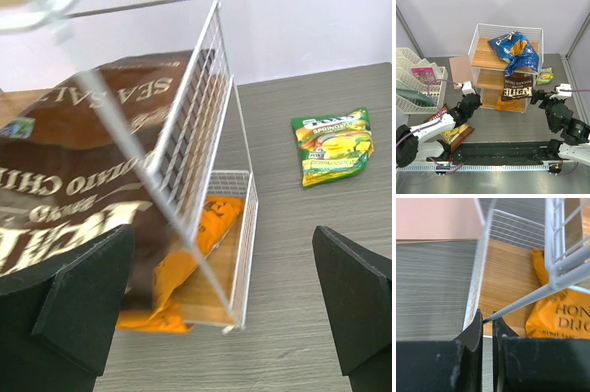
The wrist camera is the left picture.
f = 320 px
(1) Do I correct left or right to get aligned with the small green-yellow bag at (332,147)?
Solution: right
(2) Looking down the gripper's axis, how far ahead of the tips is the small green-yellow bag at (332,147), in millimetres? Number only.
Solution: 312
